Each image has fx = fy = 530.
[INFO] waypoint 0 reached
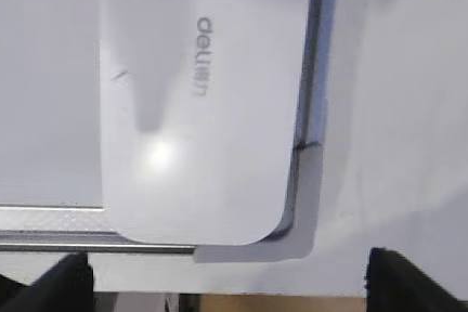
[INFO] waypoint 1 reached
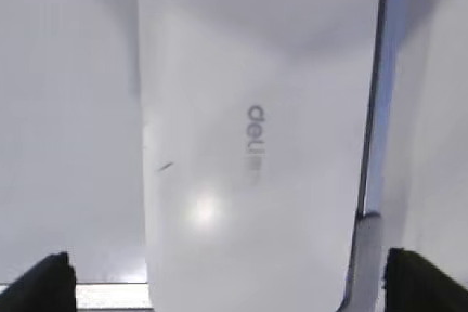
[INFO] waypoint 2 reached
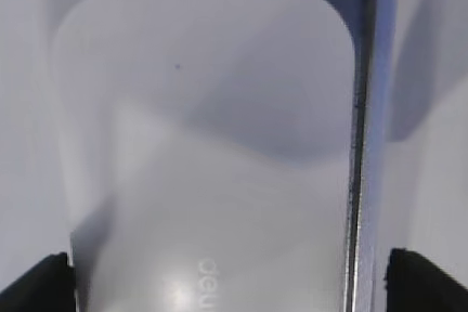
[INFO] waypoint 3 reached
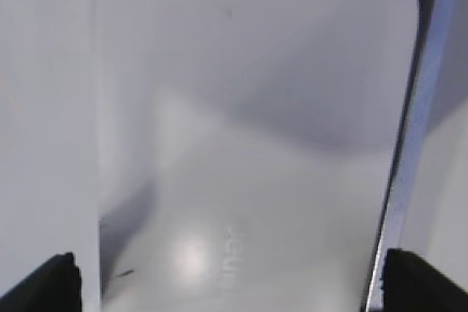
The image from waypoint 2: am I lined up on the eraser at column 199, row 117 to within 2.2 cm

no

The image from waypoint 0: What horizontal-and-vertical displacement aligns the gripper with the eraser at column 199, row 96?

left by 0.8 cm / up by 2.8 cm

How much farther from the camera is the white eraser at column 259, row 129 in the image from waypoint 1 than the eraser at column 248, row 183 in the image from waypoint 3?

3.2 cm

